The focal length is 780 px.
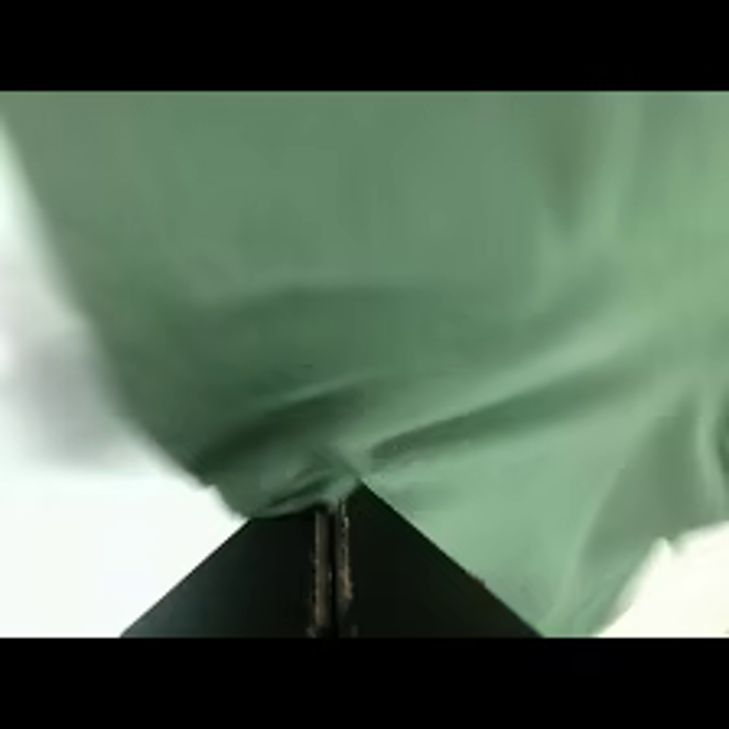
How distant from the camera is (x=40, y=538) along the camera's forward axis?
147mm

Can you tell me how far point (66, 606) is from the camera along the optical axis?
160 millimetres

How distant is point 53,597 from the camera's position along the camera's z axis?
0.16m
